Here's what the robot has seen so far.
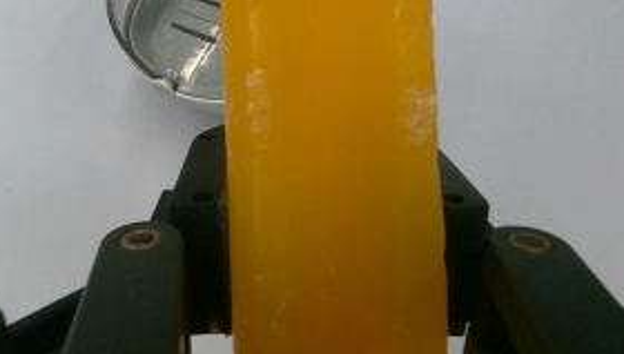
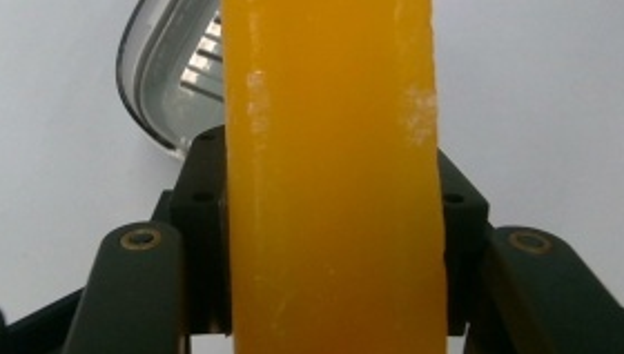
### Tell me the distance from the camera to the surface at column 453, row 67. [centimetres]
about 24.4 centimeters

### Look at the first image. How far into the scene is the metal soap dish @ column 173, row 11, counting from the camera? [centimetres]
about 21.3 centimeters

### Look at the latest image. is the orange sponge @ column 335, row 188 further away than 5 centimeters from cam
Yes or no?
yes

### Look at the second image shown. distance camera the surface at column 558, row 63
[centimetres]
about 24.6 centimeters

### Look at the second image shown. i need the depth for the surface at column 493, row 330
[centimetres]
about 7.8 centimeters

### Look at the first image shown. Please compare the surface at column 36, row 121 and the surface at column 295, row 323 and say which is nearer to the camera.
the surface at column 295, row 323

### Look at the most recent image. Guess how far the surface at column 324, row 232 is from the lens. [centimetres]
about 7.5 centimeters

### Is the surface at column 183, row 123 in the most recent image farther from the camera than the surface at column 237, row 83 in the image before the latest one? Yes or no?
yes

